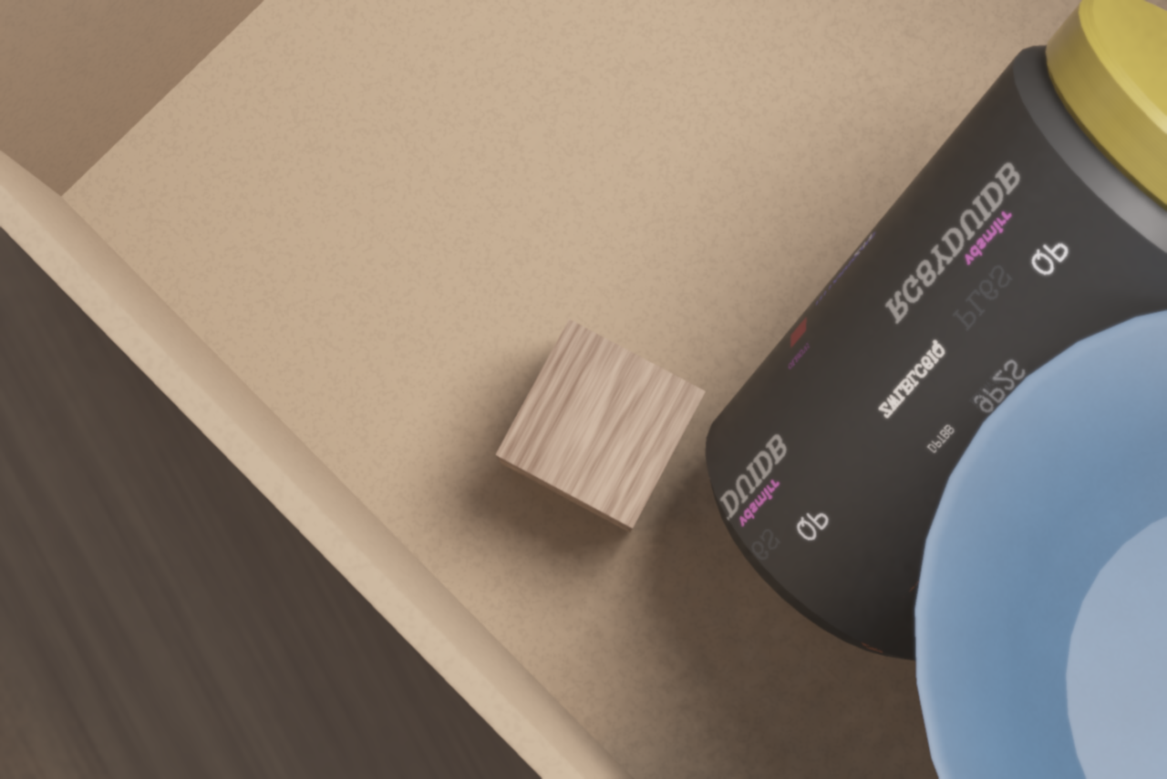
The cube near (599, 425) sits 583 millimeters from the camera.
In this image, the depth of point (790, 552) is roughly 545 millimeters.
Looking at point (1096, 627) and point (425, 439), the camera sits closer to point (1096, 627).
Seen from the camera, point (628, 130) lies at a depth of 627 millimeters.
